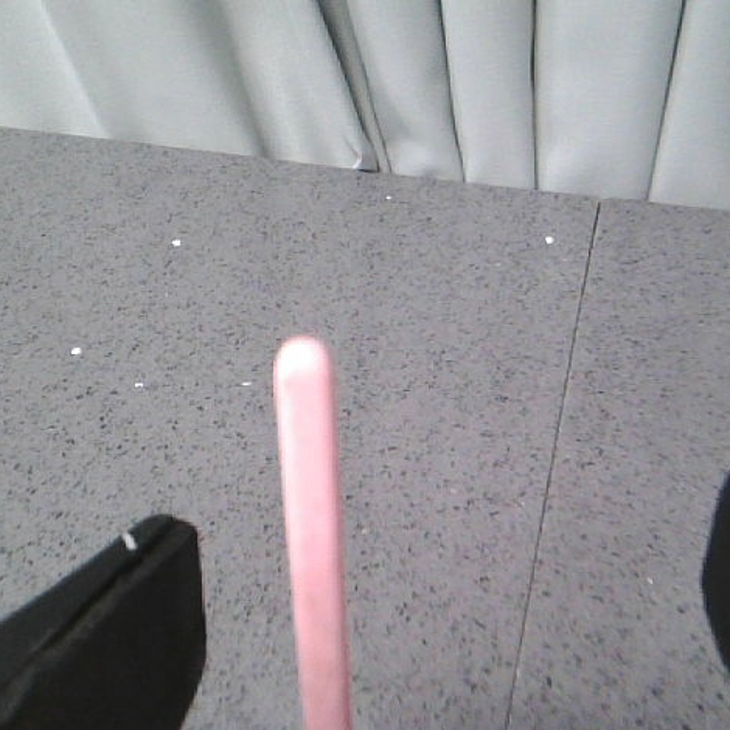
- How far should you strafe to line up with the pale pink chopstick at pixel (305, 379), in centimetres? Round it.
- 2 centimetres left.
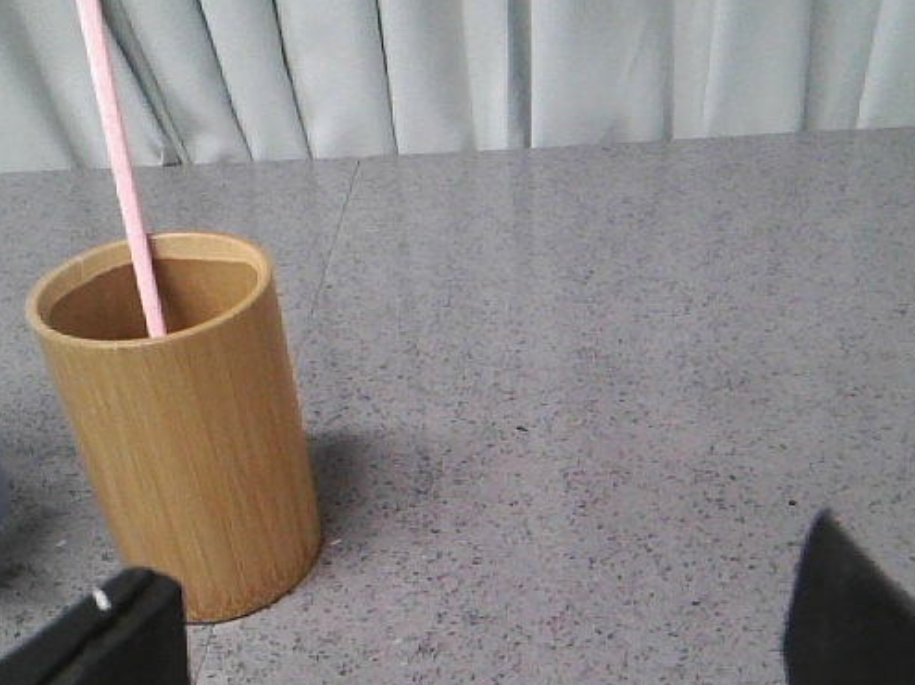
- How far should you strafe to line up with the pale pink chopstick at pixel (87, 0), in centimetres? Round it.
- 14 centimetres left.
